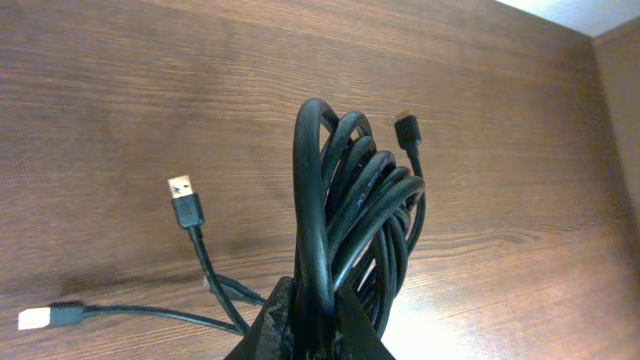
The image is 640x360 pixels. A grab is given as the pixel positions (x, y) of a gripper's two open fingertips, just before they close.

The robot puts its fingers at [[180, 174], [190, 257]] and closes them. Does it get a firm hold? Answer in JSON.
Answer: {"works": false, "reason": "blocked"}

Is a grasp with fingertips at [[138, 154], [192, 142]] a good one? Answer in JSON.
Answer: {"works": false, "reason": "misses"}

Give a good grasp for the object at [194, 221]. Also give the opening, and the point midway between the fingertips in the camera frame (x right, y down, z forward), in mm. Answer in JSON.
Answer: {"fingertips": [[154, 212], [208, 198]], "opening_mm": 39, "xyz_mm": [-104, 18, 243]}

